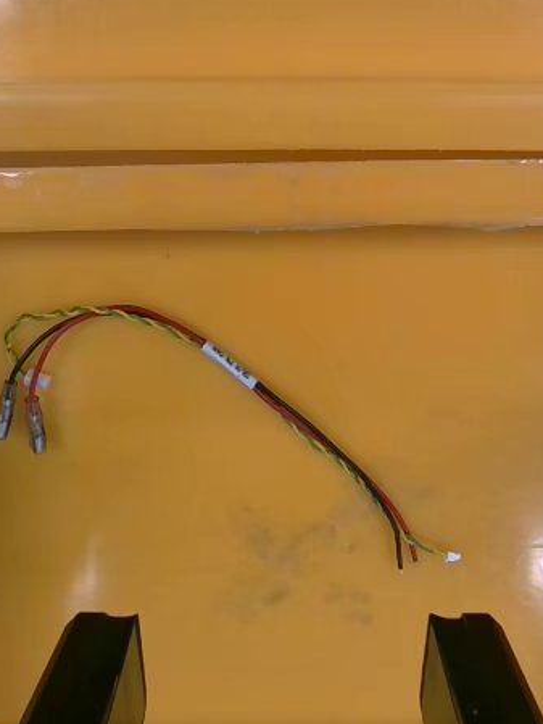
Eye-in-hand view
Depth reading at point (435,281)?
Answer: Roughly 8.8 inches
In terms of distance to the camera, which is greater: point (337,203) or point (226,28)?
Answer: Point (226,28)
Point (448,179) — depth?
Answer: Roughly 5.8 inches
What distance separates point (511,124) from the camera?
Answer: Roughly 5.6 inches
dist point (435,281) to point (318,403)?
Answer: Roughly 2.4 inches
